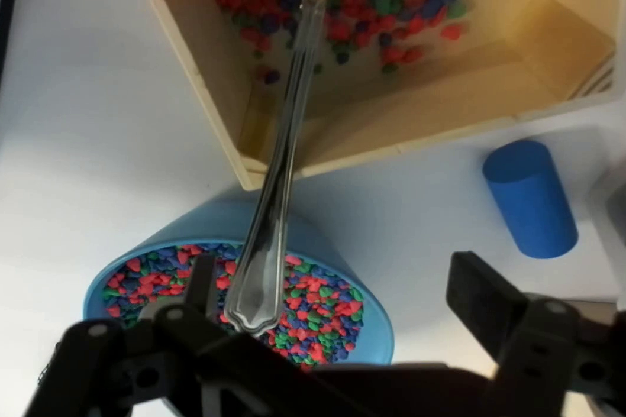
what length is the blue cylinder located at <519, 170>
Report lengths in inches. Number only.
2.6

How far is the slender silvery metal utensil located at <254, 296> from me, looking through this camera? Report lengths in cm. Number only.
18.0

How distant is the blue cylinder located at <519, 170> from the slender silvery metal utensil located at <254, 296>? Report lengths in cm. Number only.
14.4

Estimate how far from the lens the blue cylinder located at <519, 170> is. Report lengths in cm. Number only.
21.1

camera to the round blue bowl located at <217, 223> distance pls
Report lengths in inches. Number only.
8.4

